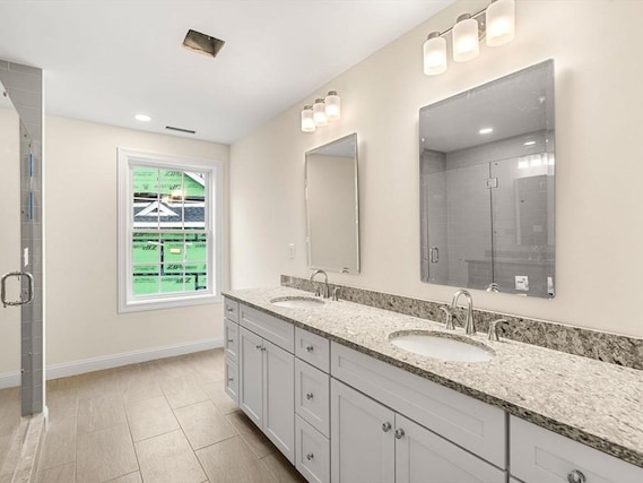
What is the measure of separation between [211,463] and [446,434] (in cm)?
152

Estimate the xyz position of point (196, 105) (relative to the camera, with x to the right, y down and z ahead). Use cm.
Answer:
(-109, -118, 285)

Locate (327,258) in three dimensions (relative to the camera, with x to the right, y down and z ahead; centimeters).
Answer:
(4, 13, 249)

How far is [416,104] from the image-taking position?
1835 mm

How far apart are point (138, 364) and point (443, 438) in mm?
3338

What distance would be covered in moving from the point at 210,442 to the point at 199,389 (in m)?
0.82

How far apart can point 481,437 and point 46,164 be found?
3817 millimetres

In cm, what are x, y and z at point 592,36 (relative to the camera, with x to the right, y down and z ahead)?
(98, -74, 123)

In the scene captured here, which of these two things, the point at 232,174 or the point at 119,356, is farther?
the point at 232,174

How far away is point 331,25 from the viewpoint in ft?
5.98

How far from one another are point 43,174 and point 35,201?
8.8 inches

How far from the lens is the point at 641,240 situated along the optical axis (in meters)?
1.12

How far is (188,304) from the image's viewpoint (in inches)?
148

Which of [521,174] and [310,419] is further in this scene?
[310,419]

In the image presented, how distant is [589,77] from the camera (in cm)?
124

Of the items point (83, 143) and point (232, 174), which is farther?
point (232, 174)

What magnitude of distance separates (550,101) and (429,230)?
0.73 m

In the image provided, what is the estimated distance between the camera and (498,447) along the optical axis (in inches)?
36.1

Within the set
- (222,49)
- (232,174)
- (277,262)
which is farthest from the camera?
(232,174)

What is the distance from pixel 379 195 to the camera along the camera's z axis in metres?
2.06

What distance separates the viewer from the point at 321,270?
2.51m

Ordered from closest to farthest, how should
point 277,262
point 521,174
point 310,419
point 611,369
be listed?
1. point 611,369
2. point 521,174
3. point 310,419
4. point 277,262

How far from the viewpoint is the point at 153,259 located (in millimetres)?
3644
